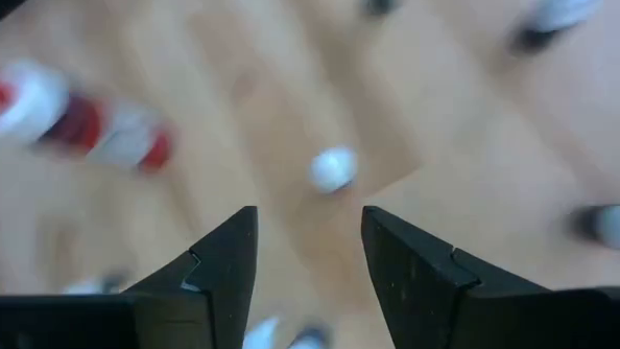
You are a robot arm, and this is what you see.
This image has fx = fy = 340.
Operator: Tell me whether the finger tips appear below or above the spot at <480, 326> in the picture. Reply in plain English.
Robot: In the picture, the finger tips are above the spot at <480, 326>.
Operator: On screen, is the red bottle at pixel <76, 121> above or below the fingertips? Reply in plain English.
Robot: In the picture, the red bottle at pixel <76, 121> is above the fingertips.
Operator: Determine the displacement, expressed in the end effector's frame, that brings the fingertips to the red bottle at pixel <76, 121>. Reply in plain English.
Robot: It's 0.103 m left, 0.022 m up and 0.053 m forward in the gripper's frame.
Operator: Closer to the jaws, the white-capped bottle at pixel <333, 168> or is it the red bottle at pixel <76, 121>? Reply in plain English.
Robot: The answer is the white-capped bottle.
